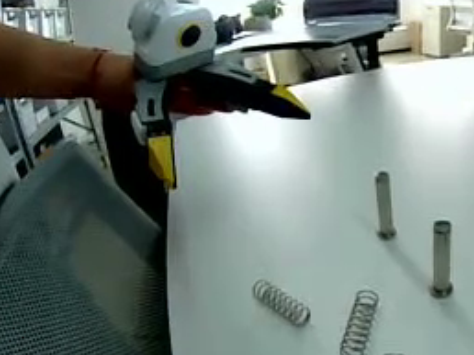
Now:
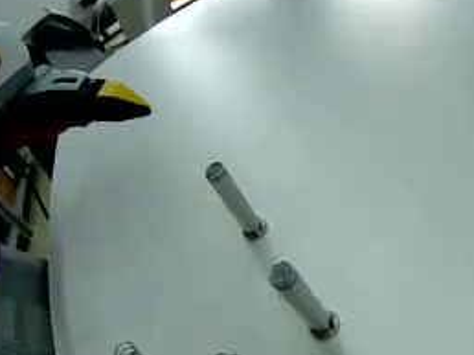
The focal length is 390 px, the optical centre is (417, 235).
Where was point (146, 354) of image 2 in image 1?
[282, 288]
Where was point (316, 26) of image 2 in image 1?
[420, 122]
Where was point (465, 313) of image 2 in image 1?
out of view
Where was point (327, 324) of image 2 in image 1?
[447, 287]
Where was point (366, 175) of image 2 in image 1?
[468, 215]
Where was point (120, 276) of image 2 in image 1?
[255, 247]
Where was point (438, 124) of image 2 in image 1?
out of view
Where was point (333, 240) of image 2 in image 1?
hidden
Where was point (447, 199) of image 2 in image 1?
out of view
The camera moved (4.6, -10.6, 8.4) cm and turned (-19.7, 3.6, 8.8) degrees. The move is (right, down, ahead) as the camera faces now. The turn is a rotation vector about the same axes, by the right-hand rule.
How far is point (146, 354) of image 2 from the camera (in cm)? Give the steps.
Match in image 1: (282, 288)
Lens distortion: too large to triangulate
Depth ≈ 19.0 cm
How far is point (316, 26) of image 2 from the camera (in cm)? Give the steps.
Match in image 1: (420, 122)
Lens distortion: too large to triangulate
Depth ≈ 38.7 cm
